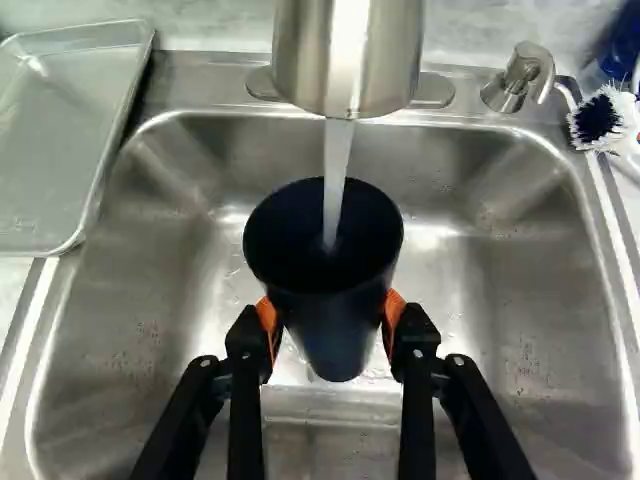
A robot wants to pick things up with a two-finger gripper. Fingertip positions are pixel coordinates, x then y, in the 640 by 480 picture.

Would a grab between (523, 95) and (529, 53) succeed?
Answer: No

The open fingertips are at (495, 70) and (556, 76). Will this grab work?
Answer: Yes

